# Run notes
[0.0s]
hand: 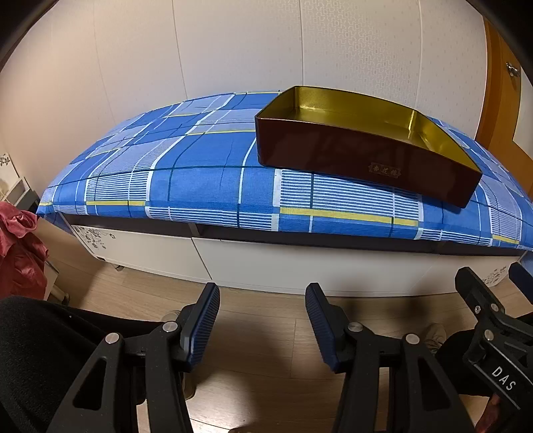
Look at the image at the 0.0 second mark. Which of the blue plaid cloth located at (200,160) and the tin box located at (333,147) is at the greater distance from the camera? The blue plaid cloth
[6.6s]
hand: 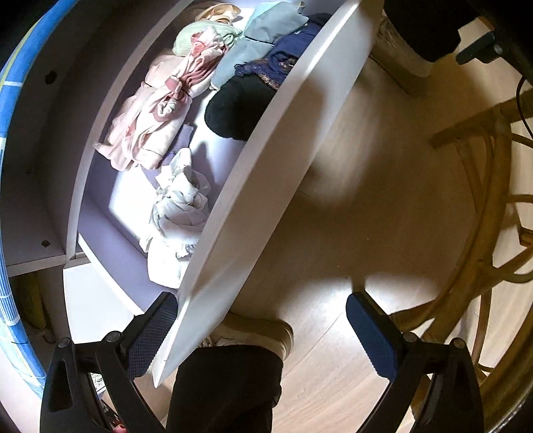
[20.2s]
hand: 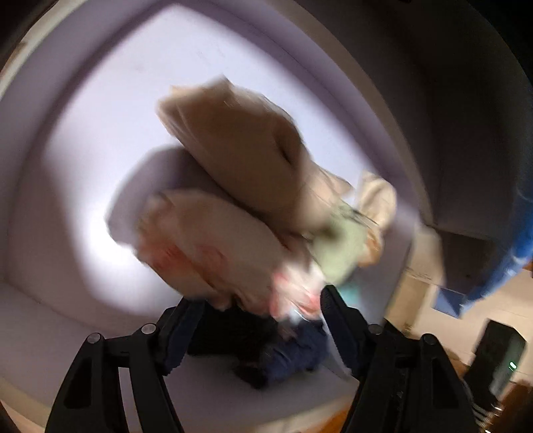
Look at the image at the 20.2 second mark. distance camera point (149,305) 15.6 cm
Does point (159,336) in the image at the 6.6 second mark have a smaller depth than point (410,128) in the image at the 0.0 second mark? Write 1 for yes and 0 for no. 1
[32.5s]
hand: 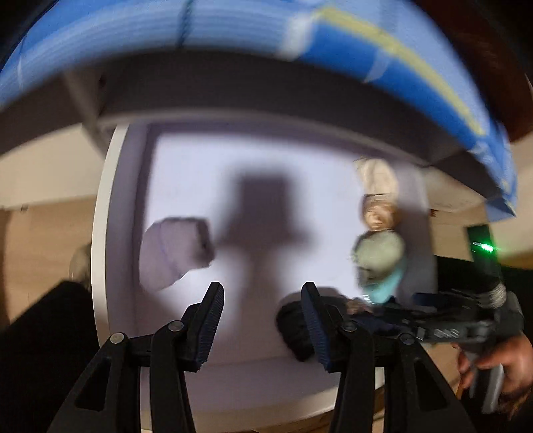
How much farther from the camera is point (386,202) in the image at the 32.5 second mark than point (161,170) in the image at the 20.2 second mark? 15.9 cm
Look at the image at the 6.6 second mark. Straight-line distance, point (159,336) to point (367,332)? 9.9 cm
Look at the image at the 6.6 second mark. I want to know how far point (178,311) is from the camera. 10.2 cm
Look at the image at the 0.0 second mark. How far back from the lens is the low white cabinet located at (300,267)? 39.7 cm
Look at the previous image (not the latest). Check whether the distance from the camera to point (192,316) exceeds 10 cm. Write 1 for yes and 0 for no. 0
